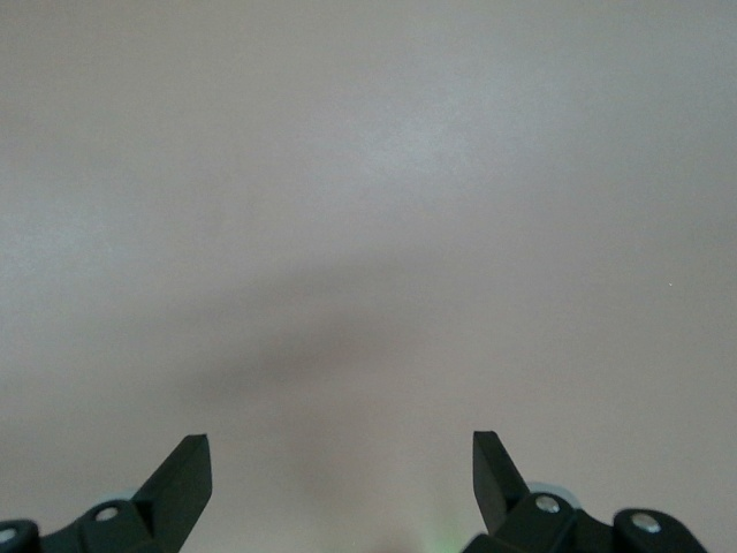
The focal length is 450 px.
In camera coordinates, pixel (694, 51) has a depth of 55.5cm.
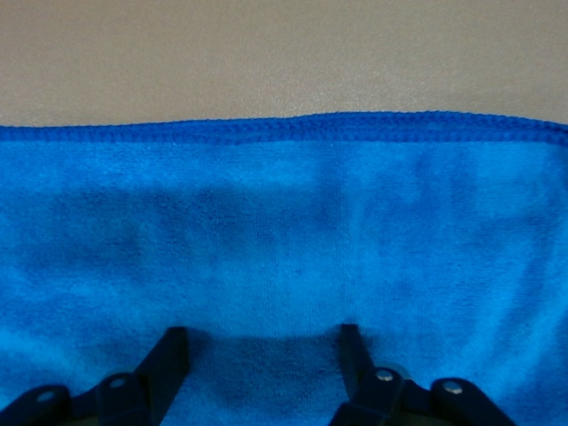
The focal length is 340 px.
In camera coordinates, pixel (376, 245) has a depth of 14.3cm.
